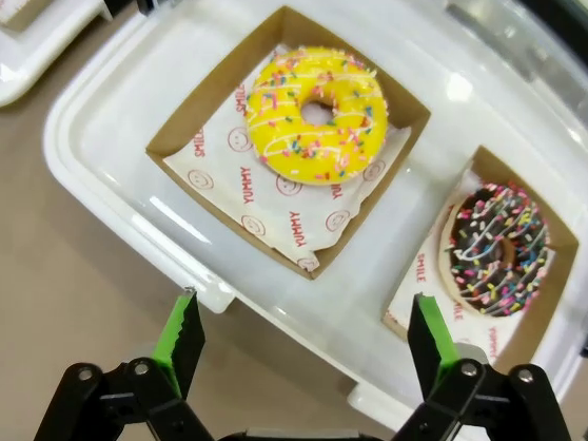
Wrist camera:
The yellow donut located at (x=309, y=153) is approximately 8.9 centimeters in width.
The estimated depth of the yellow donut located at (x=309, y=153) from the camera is 22.4 centimeters.
